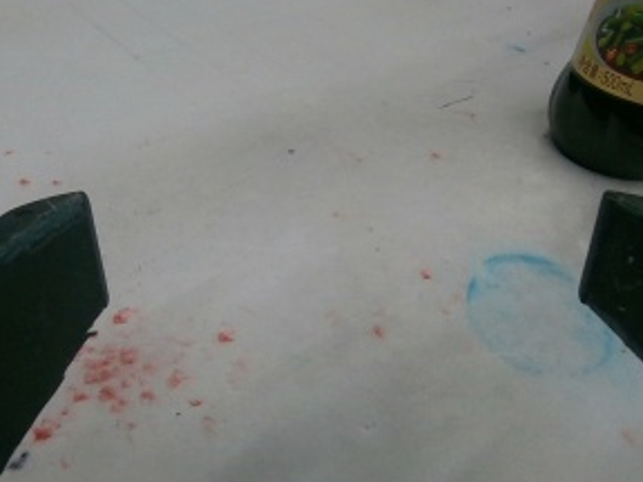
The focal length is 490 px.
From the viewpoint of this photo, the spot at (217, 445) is 6.4 in away.
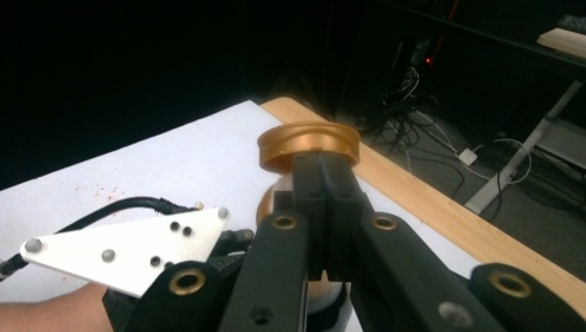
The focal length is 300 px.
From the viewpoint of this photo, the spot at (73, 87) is 27.2 in away.
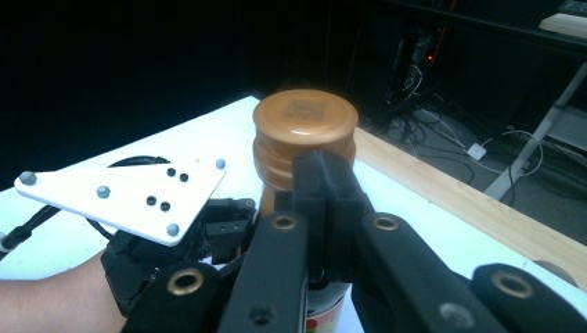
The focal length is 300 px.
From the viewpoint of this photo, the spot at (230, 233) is 7.7 in away.
